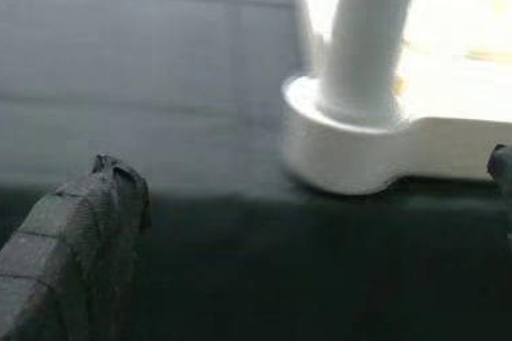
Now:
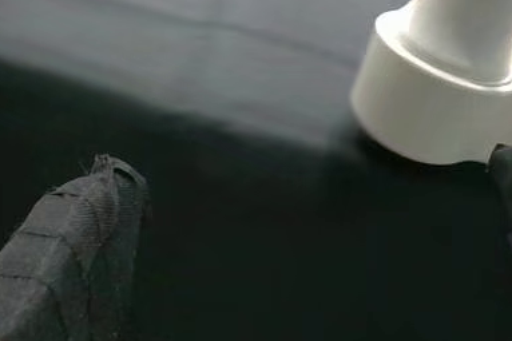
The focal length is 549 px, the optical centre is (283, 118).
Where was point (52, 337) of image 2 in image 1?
on the gripper
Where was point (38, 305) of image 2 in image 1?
on the gripper
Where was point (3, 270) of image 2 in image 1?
on the gripper
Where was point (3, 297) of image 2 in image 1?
on the gripper
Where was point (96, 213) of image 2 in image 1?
on the gripper
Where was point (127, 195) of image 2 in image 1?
on the gripper
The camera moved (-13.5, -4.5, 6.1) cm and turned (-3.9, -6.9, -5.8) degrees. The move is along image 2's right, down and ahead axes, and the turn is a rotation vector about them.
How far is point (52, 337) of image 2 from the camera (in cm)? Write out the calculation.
Same point in image 1: it moves with the camera, so can't triangulate
Estimated depth ≈ 6.5 cm
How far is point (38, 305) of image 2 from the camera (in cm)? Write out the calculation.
Same point in image 1: it moves with the camera, so can't triangulate
Estimated depth ≈ 6.2 cm
